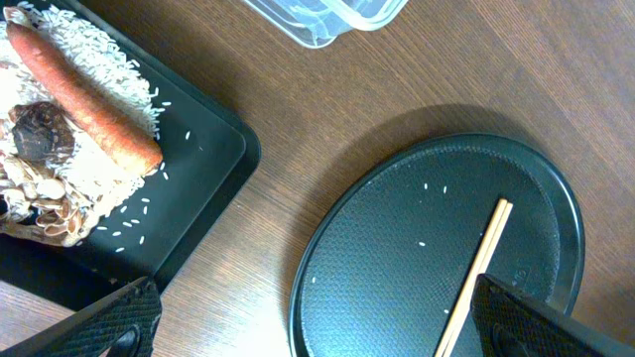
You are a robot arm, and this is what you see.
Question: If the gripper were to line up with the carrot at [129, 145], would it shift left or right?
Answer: left

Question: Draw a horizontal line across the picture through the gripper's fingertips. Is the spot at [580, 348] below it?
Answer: yes

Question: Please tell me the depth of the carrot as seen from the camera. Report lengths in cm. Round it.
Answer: 23

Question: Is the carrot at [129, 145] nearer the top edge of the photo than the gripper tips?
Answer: yes

